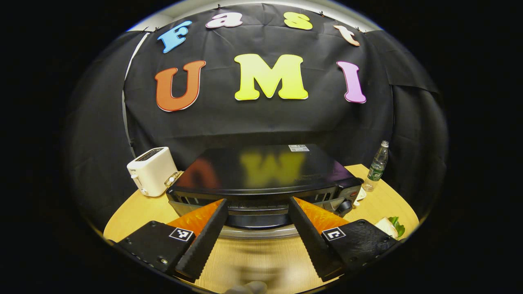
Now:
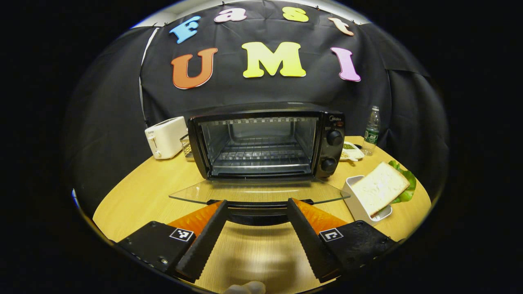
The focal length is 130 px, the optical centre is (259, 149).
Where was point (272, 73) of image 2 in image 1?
[269, 95]
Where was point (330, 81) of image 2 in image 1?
[335, 105]
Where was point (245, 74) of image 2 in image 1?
[237, 96]
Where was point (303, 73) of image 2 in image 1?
[305, 95]
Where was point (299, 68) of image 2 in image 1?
[300, 88]
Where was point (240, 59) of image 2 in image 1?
[232, 75]
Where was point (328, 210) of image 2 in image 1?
hidden
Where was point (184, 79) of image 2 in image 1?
[168, 98]
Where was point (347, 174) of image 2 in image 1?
hidden
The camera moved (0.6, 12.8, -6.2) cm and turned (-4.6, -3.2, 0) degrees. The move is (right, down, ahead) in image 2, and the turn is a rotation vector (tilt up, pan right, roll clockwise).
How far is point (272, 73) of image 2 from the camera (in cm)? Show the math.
Match in image 1: (269, 95)
Lens distortion: too large to triangulate
Estimated depth ~ 53.2 cm
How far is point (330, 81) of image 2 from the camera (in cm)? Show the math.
Match in image 1: (335, 105)
Lens distortion: too large to triangulate
Estimated depth ~ 52.3 cm
